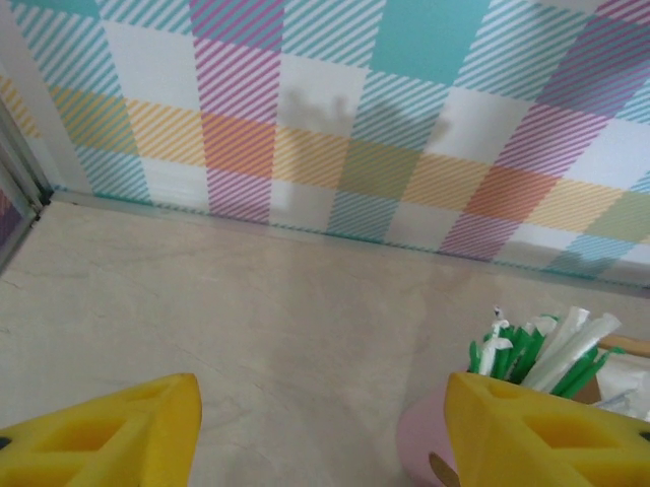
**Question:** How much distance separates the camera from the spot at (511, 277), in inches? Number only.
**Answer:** 23.5

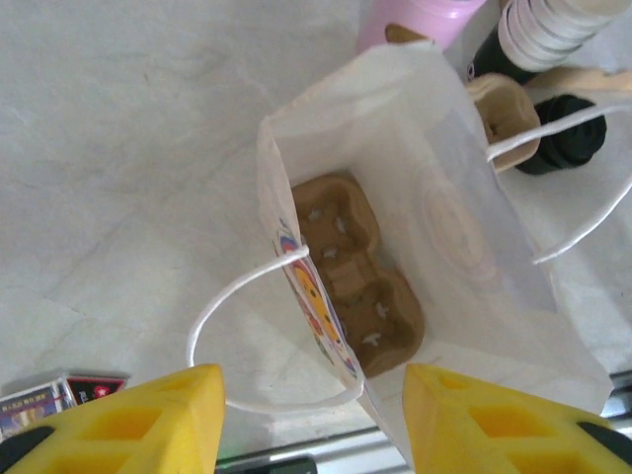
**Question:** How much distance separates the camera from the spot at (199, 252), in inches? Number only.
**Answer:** 17.4

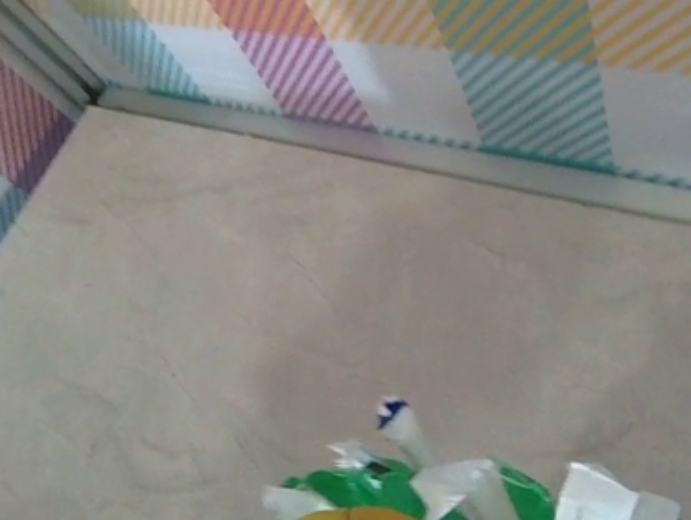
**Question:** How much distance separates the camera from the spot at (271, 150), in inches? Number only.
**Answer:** 21.8

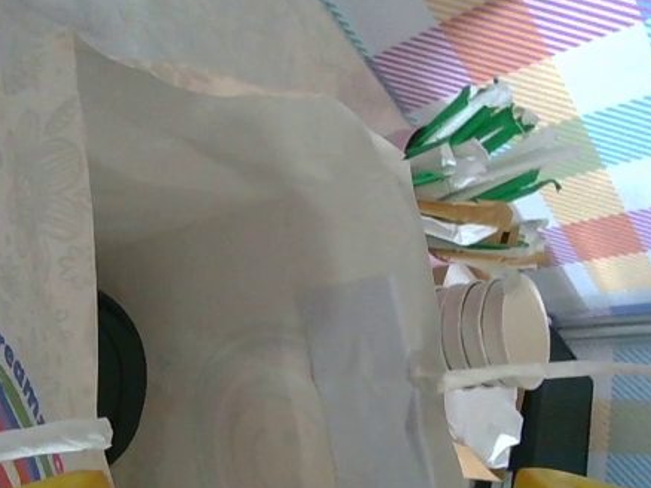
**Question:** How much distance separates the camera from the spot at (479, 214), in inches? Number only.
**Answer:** 13.6

